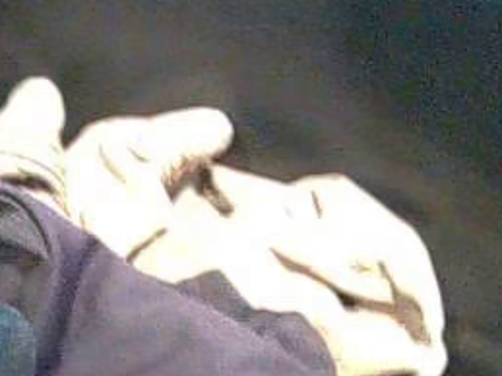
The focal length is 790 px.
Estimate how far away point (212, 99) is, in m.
0.315
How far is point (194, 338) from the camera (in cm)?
22.8
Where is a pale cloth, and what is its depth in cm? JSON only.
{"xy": [307, 247], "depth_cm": 29.3}
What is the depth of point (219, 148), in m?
0.323
